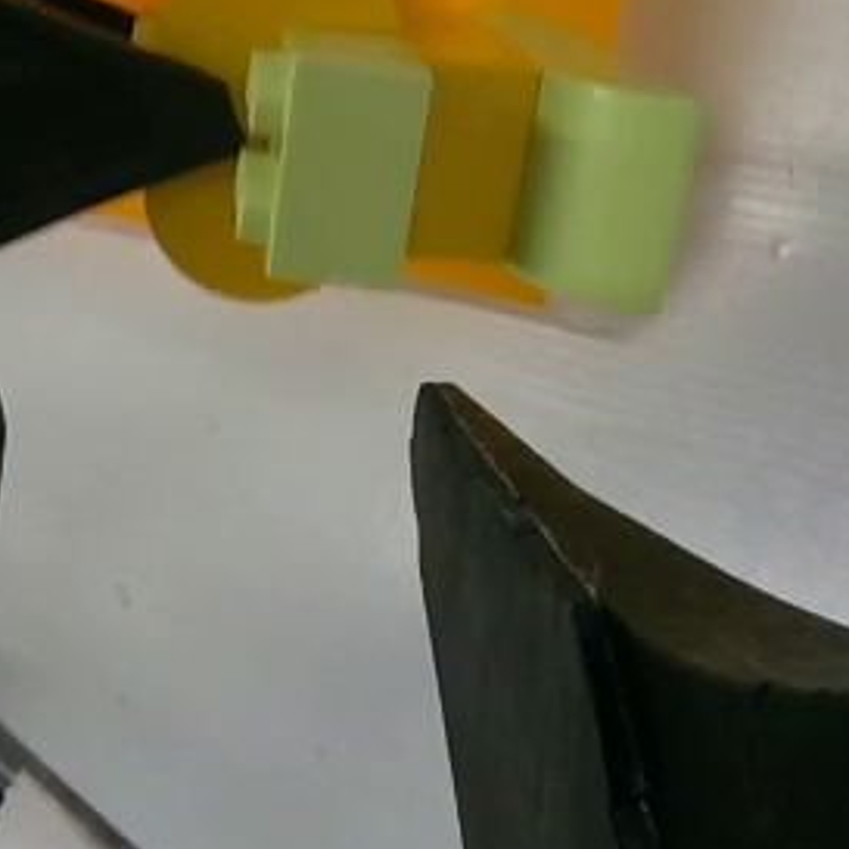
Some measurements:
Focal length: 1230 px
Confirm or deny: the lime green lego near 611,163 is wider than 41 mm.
no
